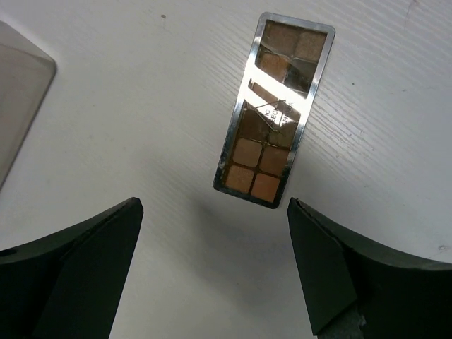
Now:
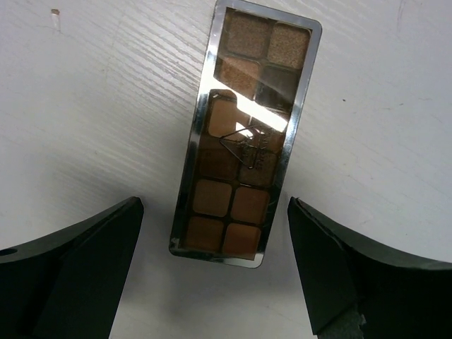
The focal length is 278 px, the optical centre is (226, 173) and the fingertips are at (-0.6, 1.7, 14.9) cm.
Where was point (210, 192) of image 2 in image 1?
[247, 148]
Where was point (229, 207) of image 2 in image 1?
[258, 160]
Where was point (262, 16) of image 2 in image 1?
[291, 24]
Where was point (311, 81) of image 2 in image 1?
[326, 68]
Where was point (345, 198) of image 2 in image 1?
[348, 164]
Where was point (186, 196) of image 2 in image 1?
[229, 149]
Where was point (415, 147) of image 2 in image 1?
[416, 128]
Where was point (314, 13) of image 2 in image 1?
[334, 18]
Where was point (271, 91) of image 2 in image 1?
[294, 76]
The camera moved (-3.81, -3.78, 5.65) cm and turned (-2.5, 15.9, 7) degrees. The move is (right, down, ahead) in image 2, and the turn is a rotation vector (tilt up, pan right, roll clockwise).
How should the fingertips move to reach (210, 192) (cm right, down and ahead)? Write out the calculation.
In image 1: (247, 148)
Lens distortion: small
Without the rotation = (247, 148) rotated by (2.5, -15.9, -7) degrees = (165, 137)
Disparity in y = 137 - 192 = -55 px
Pixels from centre = 137 - 173 = -36 px
Depth = (focal length * move down - pixels from centre * move ahead) / disparity = (278 * (-3.78) - (-36) * 5.65) / (-55) = (-1050.84 - (-203.4)) / (-55) = -847.44 / (-55) = 15.4 cm
Right of the camera = (x - centre x) * depth / focal length = (210 - 226) * 15.4 / 278 = -0.9 cm
Down from the camera = (y - centre y) * depth / focal length = (192 - 173) * 15.4 / 278 = 1.1 cm
From the fingertips = (right, down, depth) - fingertips = (-0.9, 1.1, 15.4) - (-0.6, 1.7, 14.9) = (-0.3, -0.6, 0.5) cm
Between the fingers? maybe
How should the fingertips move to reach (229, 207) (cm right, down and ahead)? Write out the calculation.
In image 1: (258, 160)
Lens distortion: small
Without the rotation = (258, 160) rotated by (2.5, -15.9, -7) degrees = (178, 149)
Disparity in y = 149 - 207 = -58 px
Pixels from centre = 149 - 173 = -24 px
Depth = (focal length * move down - pixels from centre * move ahead) / disparity = (278 * (-3.78) - (-24) * 5.65) / (-58) = (-1050.84 - (-135.6)) / (-58) = -915.24 / (-58) = 15.8 cm
Right of the camera = (x - centre x) * depth / focal length = (229 - 226) * 15.8 / 278 = 0.2 cm
Down from the camera = (y - centre y) * depth / focal length = (207 - 173) * 15.8 / 278 = 1.9 cm
From the fingertips = (right, down, depth) - fingertips = (0.2, 1.9, 15.8) - (-0.6, 1.7, 14.9) = (0.8, 0.2, 0.9) cm
Between the fingers? yes
